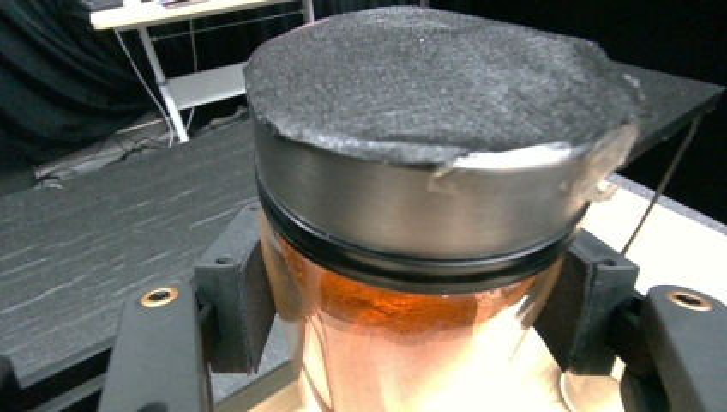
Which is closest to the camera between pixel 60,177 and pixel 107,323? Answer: pixel 107,323
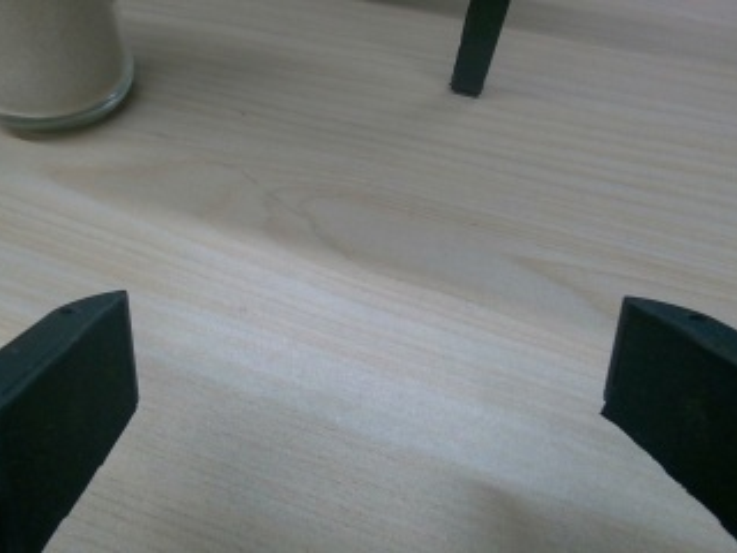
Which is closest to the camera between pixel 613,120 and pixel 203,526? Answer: pixel 203,526
